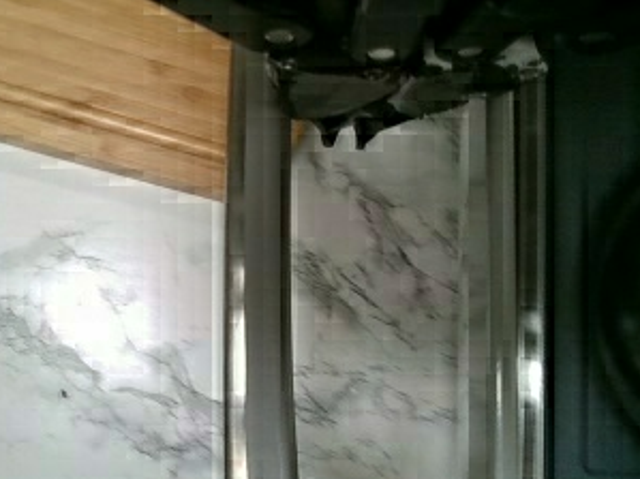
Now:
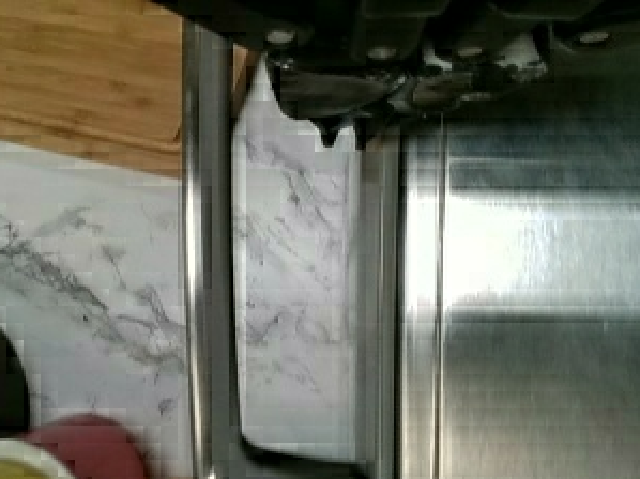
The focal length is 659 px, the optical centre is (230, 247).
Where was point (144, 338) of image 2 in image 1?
[158, 421]
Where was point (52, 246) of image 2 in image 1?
[15, 287]
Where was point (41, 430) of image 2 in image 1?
out of view
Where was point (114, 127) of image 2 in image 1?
[146, 123]
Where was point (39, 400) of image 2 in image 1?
out of view
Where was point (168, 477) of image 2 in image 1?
out of view
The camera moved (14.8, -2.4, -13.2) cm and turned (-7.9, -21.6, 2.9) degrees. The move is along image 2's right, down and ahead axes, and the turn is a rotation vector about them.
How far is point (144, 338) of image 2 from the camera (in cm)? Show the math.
Same point in image 1: (158, 421)
Lens distortion: small
Without the rotation = (158, 421) rotated by (7.9, 21.6, -2.9) degrees = (417, 327)
Parallax in x = 417 - 144 = 273 px
Pixels from centre = 417 - 230 = 187 px
Depth = (focal length * move right - pixels from centre * move ahead) / parallax = (659 * 14.8 - 187 * (-13.2)) / 273 = (9753.2 - (-2468.4)) / 273 = 12221.6 / 273 = 44.8 cm
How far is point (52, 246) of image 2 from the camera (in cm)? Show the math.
Same point in image 1: (15, 287)
Lens distortion: small
Without the rotation = (15, 287) rotated by (7.9, 21.6, -2.9) degrees = (271, 199)
Parallax in x = 271 - 52 = 219 px
Pixels from centre = 271 - 230 = 41 px
Depth = (focal length * move right - pixels from centre * move ahead) / parallax = (659 * 14.8 - 41 * (-13.2)) / 219 = (9753.2 - (-541.2)) / 219 = 10294.4 / 219 = 47.0 cm
